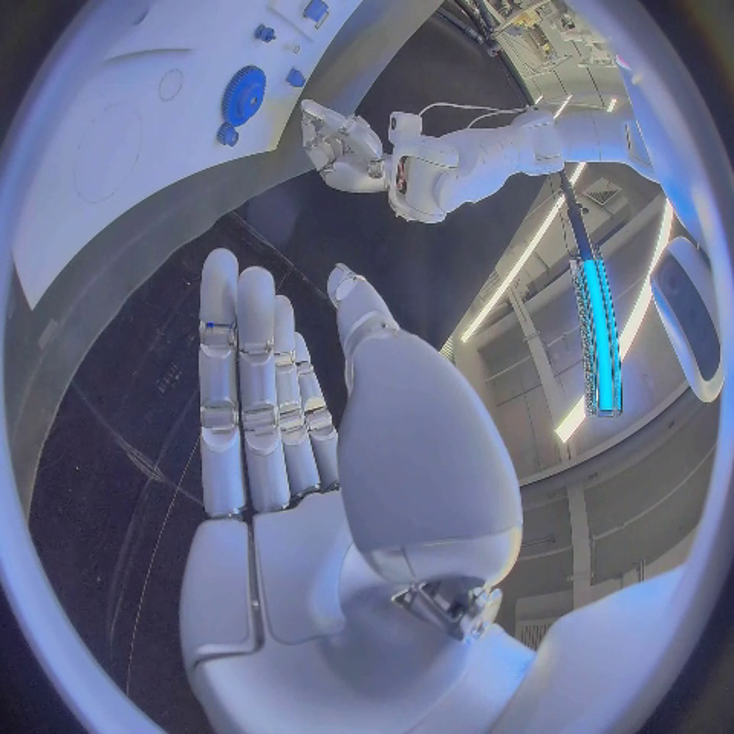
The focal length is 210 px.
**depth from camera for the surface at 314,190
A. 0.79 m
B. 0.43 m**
A

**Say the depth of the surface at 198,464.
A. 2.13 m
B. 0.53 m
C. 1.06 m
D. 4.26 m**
B

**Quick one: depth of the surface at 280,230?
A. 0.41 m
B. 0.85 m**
B

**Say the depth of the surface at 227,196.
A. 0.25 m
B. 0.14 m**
A

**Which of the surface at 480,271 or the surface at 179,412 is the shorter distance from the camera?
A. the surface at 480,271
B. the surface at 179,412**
B

